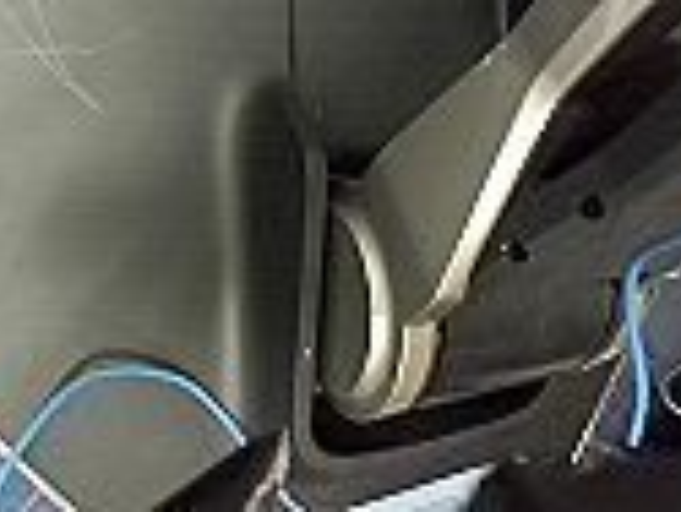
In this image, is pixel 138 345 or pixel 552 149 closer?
pixel 552 149

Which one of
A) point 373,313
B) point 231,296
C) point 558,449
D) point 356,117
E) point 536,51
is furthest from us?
point 558,449

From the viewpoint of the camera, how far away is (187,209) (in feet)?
0.814

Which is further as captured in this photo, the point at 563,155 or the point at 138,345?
the point at 138,345

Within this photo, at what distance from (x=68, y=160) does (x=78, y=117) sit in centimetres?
2.0

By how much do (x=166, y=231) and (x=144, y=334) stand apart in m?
0.053

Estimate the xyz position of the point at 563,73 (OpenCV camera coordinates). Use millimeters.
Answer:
(71, -58, 155)

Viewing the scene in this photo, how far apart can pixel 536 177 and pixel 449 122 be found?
38 millimetres

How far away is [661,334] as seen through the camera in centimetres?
112.5

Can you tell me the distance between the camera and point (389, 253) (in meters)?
0.212

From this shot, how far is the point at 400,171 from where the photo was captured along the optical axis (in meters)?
0.206

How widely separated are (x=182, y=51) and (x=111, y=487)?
22.2 cm

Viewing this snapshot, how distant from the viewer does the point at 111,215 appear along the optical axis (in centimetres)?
23.3

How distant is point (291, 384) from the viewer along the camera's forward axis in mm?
259

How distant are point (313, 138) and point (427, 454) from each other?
24.2 cm

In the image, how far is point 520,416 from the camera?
34.9cm

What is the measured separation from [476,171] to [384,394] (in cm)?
10.9

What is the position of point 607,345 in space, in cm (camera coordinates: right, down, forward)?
(15.1, 5.1, 27.4)

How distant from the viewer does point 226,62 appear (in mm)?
248

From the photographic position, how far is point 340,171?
0.310 m

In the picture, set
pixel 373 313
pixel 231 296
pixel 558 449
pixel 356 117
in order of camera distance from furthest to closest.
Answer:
pixel 558 449 > pixel 356 117 > pixel 231 296 > pixel 373 313

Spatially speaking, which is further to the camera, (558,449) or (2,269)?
(558,449)

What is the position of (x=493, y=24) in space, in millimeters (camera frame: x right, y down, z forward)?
(112, -169, 360)
